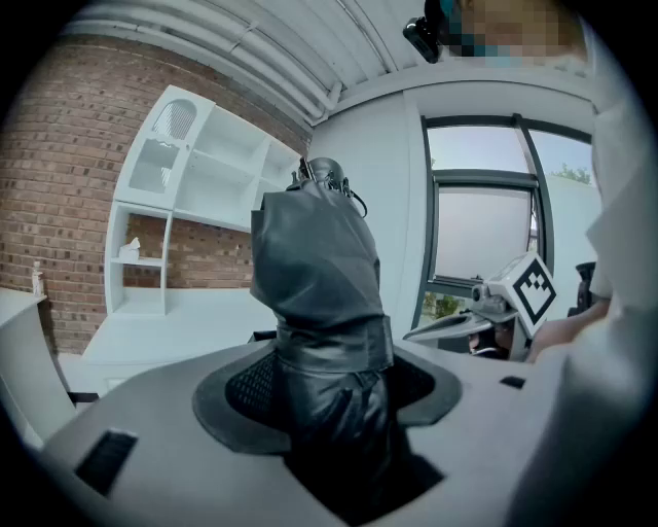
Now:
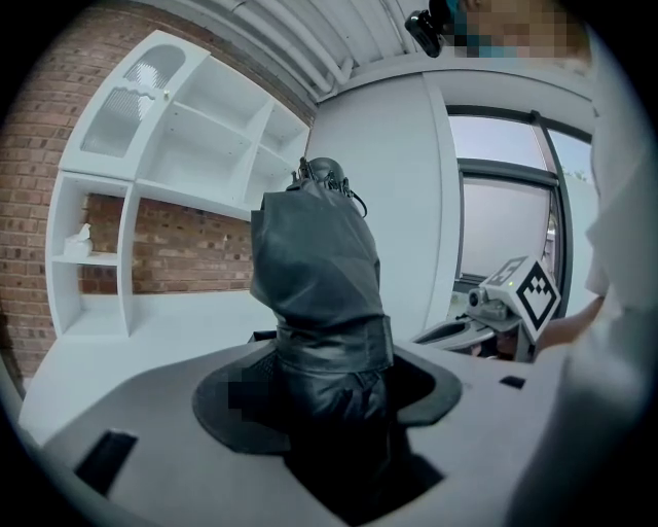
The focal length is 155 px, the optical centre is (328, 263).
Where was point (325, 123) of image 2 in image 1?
[318, 144]
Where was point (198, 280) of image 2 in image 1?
[216, 279]
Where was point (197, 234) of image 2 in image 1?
[216, 244]
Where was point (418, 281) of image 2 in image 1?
[388, 281]
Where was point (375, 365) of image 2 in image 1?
on the gripper
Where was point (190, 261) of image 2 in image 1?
[210, 265]
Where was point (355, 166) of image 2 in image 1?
hidden
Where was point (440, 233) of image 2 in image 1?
[406, 240]
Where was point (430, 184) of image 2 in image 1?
[400, 199]
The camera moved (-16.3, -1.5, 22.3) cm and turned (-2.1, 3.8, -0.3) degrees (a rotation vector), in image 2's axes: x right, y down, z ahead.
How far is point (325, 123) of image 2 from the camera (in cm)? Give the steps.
Match in image 1: (318, 144)
Lens distortion: too large to triangulate
Depth ≈ 120.0 cm
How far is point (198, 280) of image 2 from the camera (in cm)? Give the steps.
Match in image 1: (216, 279)
Lens distortion: too large to triangulate
Depth ≈ 74.0 cm
